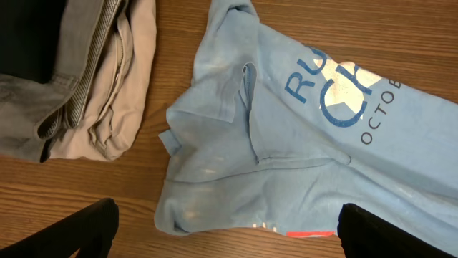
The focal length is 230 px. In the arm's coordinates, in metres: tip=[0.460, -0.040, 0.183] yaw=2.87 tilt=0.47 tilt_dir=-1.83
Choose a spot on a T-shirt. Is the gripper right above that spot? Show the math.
T-shirt: at (300, 143)
Going straight down, the gripper lands at: (230, 159)
Gap right in the picture ≈ 0.085 m
Gap up in the picture ≈ 0.020 m
Picture right, in the arm's axes = (cos(yaw), sin(yaw)) = (cos(2.87), sin(2.87)) = (-0.963, 0.268)
Picture up, in the arm's axes = (-sin(yaw), cos(yaw)) = (-0.268, -0.963)
Move = gap right * picture right + gap up * picture up = 0.085 * (-0.963, 0.268) + 0.020 * (-0.268, -0.963) = (-0.087, 0.004) m
Goal = tip + move = (0.460, -0.040) + (-0.087, 0.004) = (0.373, -0.036) m
Distance to move = sqrt((-0.087)^2 + 0.004^2) = 0.087 m
Lined up (within 0.02 m)? 0.087 >= 0.02, so no
